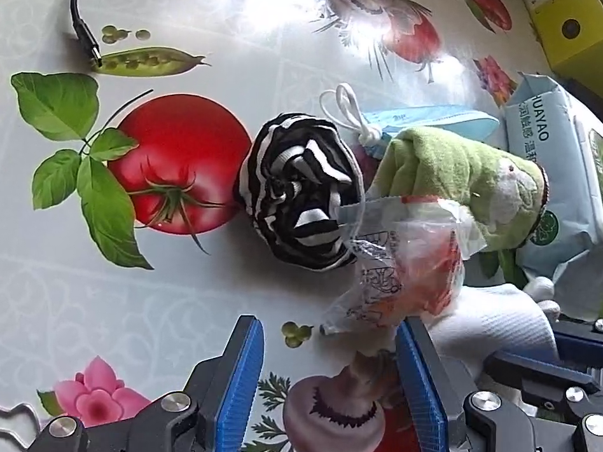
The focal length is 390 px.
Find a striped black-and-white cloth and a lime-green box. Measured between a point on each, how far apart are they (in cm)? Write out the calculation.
Striped black-and-white cloth: pixel (298, 172), depth ≈ 16.3 cm
Lime-green box: pixel (602, 37), depth ≈ 29.9 cm
Offset in the image plane ≈ 35.0 cm
Depth offset = 29.9 - 16.3 = 13.6 cm
Total distance = √(offset in the image plane² + depth offset²) = √(35.0² + 13.6²) = 37.5 cm
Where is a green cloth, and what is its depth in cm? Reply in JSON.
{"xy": [504, 189], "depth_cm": 19.5}
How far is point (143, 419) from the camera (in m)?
0.07
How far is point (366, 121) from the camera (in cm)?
18.8
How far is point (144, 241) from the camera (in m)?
0.15
